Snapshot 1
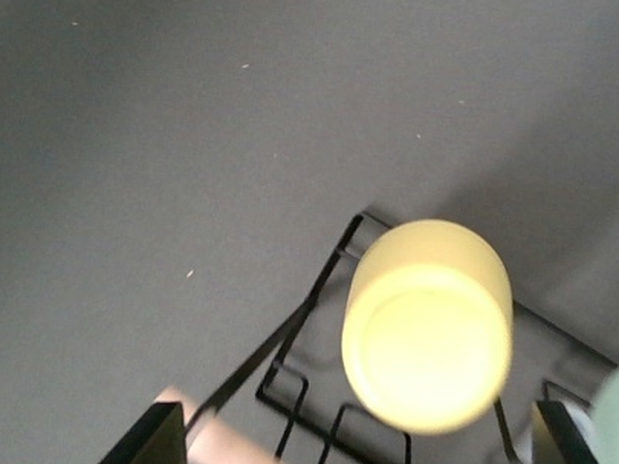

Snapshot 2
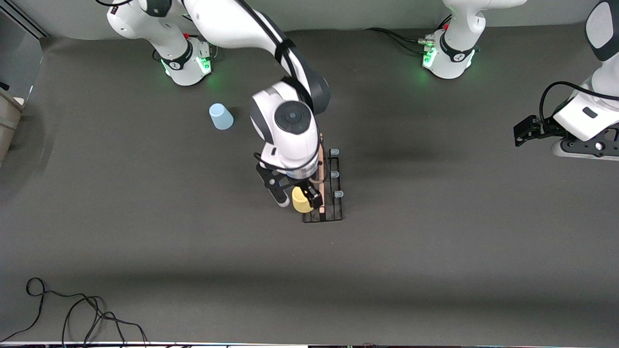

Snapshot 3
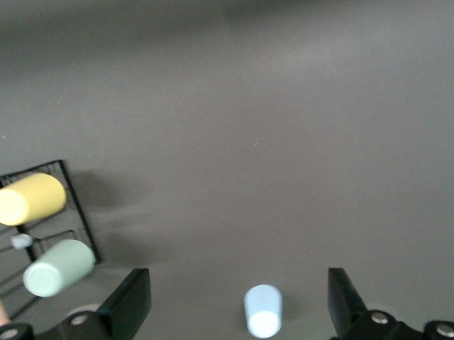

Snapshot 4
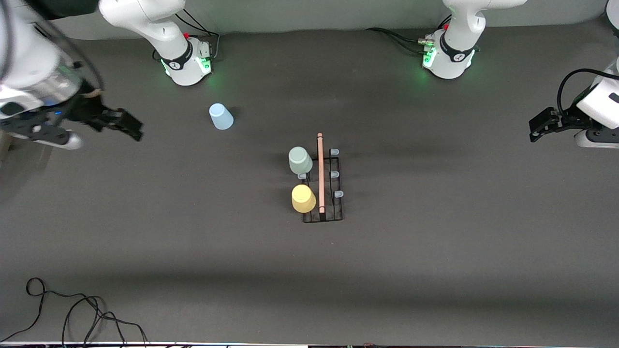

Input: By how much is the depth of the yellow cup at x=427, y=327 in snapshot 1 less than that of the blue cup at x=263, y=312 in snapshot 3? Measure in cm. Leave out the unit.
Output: 36.0
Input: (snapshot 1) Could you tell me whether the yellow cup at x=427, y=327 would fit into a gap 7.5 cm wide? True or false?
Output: True.
